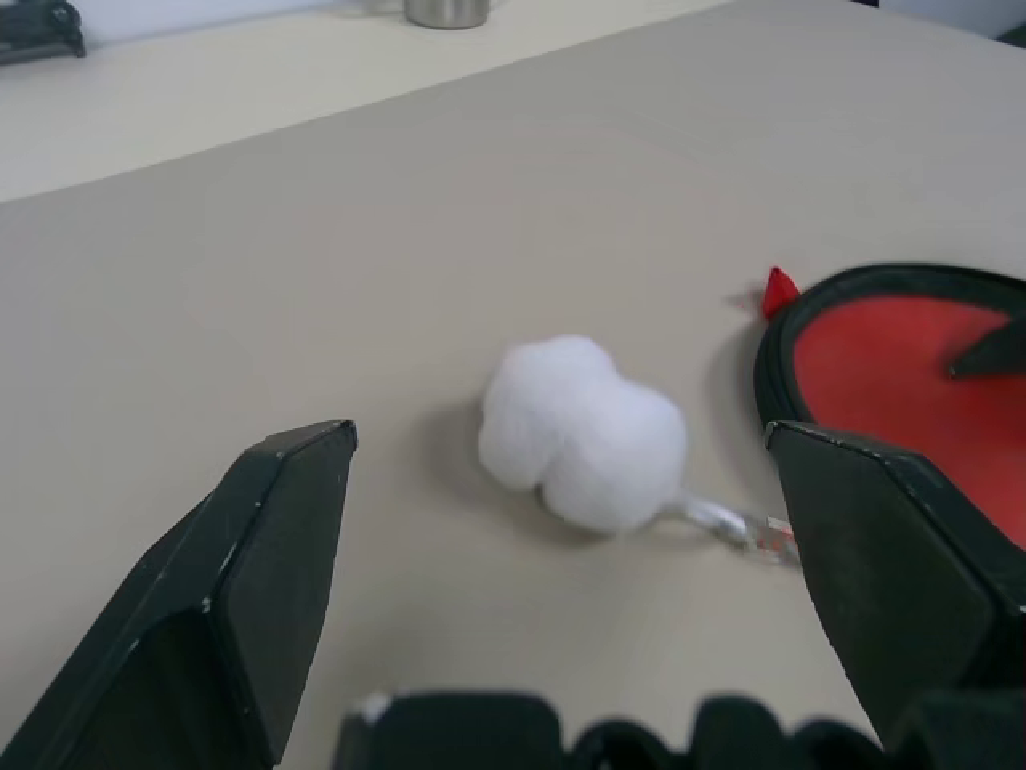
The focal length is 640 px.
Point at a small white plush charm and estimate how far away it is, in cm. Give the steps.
Position in the image: (574, 432)
Edge pixels: (492, 382), (750, 525)
Apparent span = sqrt((750 - 492)**2 + (525 - 382)**2) = 295 px
Real span ~ 9.4 cm
Depth = focal length * real span / apparent span = 640 * 9.4 / 295 = 20.4 cm
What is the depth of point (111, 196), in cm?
33.4
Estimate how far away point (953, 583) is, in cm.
6.3
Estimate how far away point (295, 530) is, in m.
0.08
